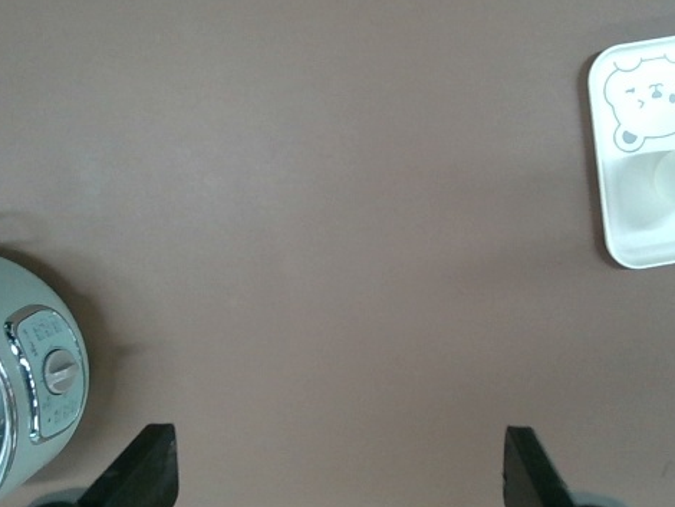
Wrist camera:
Find the distance between the surface at x=411, y=115 and the camera. No need to be exact.
55 cm.

I'd like the distance from the camera to the surface at x=20, y=188. No need to be exact.
59 cm.

distance from camera to the surface at x=657, y=185? No need to be exact.
53 cm.

Compute the depth of the surface at x=329, y=193 in camera coordinates. No need to be exact.
56 cm.

Kindly provide the distance between the surface at x=657, y=185 and the surface at x=277, y=76. No need to be exact.
39 cm.

What's the z-distance of the surface at x=641, y=82 from the camera? No need to be exact.
52 cm.

